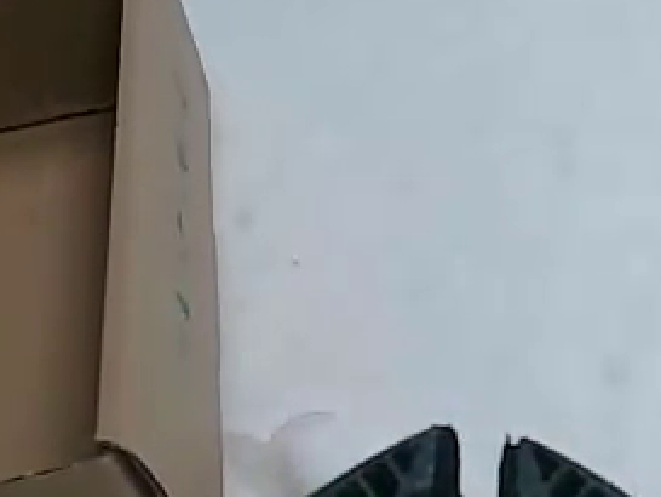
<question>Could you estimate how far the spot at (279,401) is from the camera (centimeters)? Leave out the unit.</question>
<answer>25</answer>
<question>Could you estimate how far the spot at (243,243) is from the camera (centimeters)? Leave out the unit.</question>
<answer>29</answer>
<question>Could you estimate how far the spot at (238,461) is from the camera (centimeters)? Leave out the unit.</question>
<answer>24</answer>
